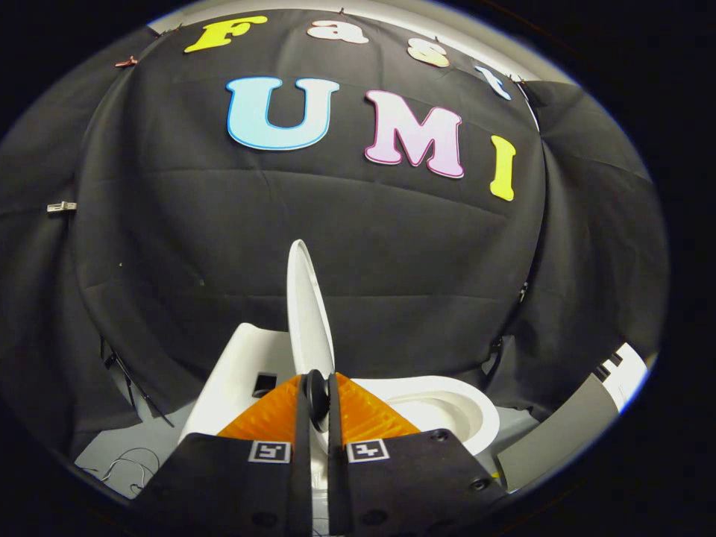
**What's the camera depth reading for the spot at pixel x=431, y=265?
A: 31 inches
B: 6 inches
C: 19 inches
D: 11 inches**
A: 31 inches

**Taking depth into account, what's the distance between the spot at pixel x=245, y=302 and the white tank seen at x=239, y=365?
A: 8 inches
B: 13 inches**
B: 13 inches

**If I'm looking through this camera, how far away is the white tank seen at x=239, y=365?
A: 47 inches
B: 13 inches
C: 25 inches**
B: 13 inches

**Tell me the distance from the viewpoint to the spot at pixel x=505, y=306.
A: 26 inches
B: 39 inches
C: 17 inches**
B: 39 inches

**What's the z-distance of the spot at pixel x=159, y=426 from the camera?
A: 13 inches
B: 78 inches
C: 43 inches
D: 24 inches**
D: 24 inches

